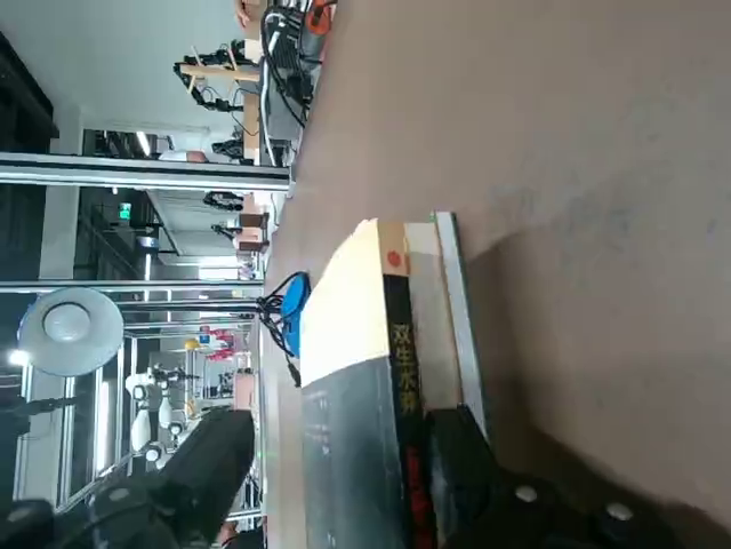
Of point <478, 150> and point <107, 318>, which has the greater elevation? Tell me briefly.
Point <107, 318> is higher.

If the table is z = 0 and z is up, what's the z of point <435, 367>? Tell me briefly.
It's 25 mm up.

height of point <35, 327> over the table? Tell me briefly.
It's 340 mm up.

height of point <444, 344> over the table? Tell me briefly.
It's 19 mm up.

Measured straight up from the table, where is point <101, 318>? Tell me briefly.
It's 270 mm up.

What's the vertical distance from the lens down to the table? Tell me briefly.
It's 97 mm up.

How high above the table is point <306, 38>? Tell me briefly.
It's 17 mm up.

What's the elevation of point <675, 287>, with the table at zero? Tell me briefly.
Its height is 0 mm.

